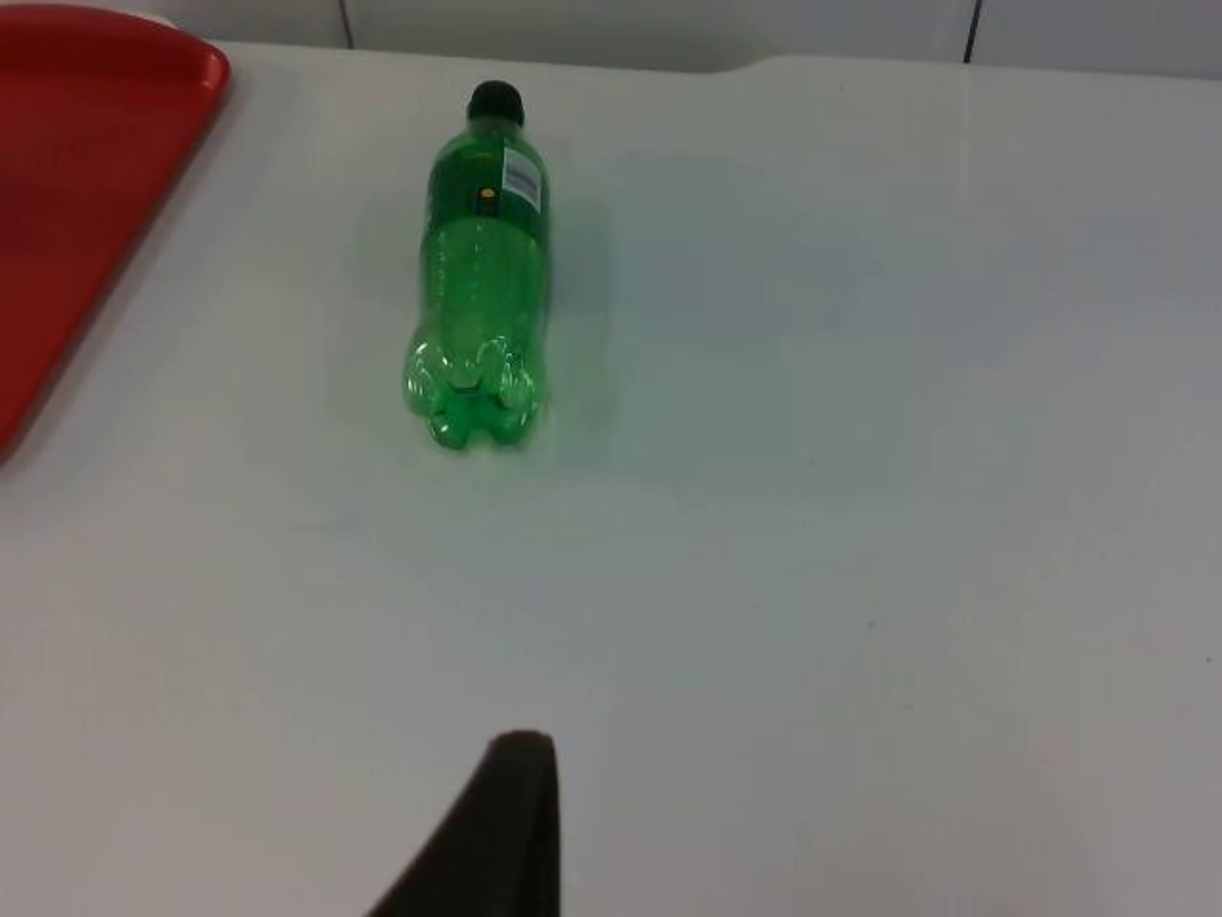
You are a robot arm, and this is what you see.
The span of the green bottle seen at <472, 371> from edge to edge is 2 inches.
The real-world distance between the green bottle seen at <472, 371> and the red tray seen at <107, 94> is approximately 15 inches.
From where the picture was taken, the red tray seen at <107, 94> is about 28 inches away.
